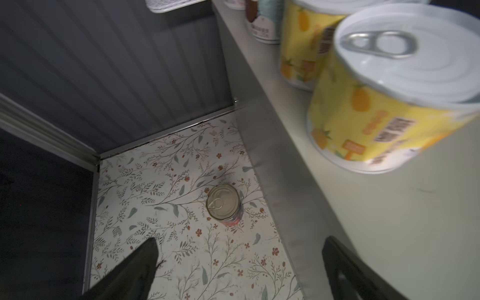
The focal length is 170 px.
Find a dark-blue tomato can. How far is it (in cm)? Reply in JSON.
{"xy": [223, 204], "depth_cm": 36.2}
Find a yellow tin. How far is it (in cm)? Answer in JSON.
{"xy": [384, 103], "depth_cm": 7.5}
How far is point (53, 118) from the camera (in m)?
0.470
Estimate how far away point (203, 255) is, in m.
0.415
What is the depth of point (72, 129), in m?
0.516
